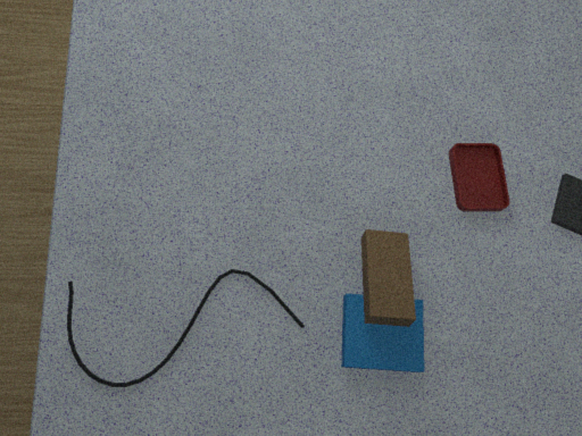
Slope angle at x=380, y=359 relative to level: 0°
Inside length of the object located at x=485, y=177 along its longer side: 0.071 m
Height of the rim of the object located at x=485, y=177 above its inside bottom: 0.008 m
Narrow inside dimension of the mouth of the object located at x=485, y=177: 0.051 m
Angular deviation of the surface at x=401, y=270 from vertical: 78°
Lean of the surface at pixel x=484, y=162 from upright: 90°
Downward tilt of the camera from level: 70°
